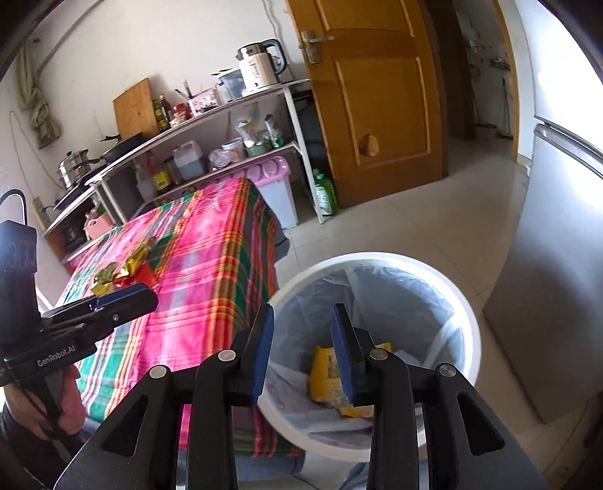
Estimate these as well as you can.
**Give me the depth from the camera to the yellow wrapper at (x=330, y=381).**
The yellow wrapper at (x=330, y=381) sits about 280 mm away.

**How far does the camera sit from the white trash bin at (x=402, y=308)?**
Looks like 293 mm.

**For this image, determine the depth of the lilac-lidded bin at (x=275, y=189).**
It's about 1075 mm away.

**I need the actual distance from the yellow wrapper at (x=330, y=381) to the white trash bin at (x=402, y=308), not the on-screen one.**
It's about 141 mm.

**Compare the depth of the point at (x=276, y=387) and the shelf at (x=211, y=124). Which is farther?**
The shelf at (x=211, y=124) is more distant.

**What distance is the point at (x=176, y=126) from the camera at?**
It's 776 mm away.

